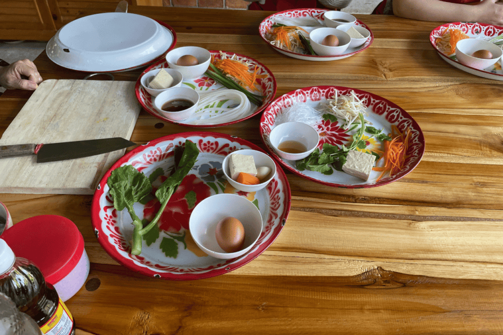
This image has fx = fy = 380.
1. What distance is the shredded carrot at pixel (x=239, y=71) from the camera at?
Approximately 886 mm.
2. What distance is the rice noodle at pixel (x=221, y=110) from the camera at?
Approximately 806 mm.
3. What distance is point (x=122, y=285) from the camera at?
Approximately 527 mm.
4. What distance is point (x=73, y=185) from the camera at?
Approximately 620 mm.
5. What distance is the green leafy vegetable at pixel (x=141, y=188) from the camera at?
Approximately 613 mm.
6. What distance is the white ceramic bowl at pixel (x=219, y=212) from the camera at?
Approximately 585 mm.
